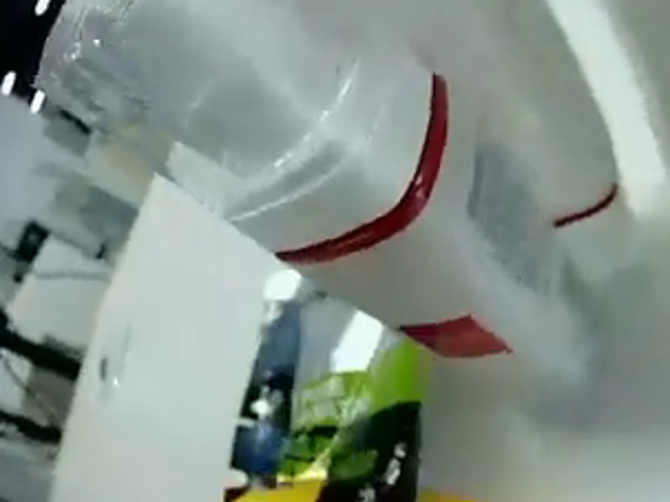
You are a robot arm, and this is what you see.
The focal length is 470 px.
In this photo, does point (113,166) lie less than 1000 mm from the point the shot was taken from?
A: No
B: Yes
A
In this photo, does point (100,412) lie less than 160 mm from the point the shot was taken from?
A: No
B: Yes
A
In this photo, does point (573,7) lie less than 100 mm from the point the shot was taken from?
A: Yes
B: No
B
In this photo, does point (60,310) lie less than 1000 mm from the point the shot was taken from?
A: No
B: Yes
A
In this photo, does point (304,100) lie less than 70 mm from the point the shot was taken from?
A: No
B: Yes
B
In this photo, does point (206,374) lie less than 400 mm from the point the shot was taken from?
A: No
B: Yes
B
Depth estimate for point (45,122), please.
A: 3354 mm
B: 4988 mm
A
